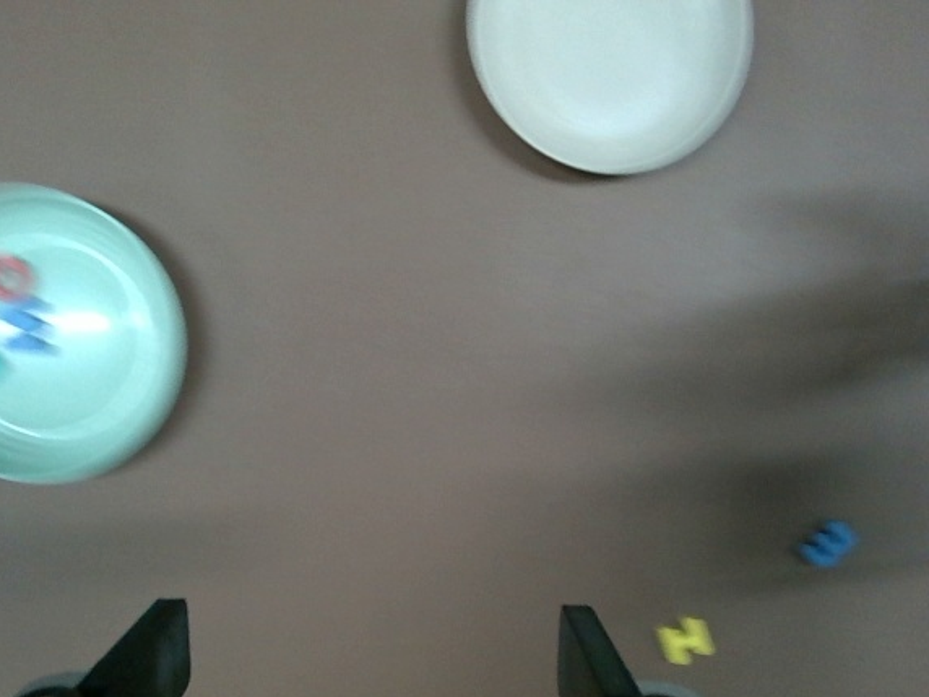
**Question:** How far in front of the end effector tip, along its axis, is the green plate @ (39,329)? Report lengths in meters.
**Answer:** 0.287

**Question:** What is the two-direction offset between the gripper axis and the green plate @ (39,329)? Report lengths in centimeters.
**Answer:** left: 25.6, then up: 8.6

